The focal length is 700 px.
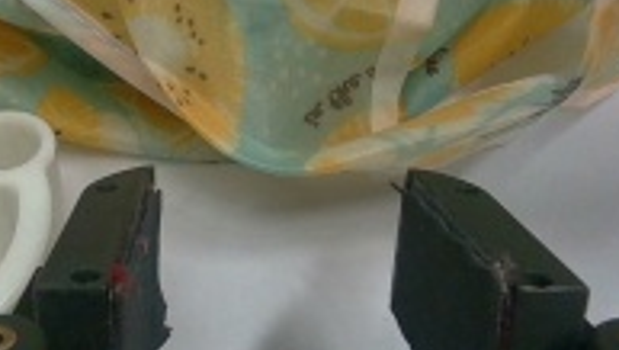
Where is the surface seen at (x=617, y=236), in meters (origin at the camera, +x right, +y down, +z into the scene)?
(0.068, 0.014, 0.165)

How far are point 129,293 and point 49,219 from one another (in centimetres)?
2.9

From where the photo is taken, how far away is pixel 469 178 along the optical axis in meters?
0.17

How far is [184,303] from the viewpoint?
0.14 metres

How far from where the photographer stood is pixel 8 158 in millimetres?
111

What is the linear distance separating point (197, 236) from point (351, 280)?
3.4cm

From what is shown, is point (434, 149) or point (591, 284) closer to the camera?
point (434, 149)

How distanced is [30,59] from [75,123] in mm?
17

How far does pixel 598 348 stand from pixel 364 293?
75 mm

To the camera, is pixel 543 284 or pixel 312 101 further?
pixel 312 101

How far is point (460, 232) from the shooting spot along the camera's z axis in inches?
3.39

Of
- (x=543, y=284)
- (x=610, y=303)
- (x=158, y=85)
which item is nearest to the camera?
(x=543, y=284)

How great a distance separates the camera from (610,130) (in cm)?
19.1

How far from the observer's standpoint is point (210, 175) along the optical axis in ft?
0.53

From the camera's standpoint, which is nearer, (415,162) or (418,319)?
(418,319)

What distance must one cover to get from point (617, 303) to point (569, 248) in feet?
0.05

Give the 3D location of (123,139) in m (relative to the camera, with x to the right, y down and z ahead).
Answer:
(-0.042, -0.008, 0.153)

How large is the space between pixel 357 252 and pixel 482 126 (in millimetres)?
39

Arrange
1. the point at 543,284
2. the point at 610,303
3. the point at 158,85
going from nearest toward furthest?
the point at 543,284, the point at 158,85, the point at 610,303

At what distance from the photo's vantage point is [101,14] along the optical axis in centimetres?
11.8

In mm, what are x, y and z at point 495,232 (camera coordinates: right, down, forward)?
(22, 7, 86)

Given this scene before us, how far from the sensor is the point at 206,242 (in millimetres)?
148

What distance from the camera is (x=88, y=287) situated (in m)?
0.07
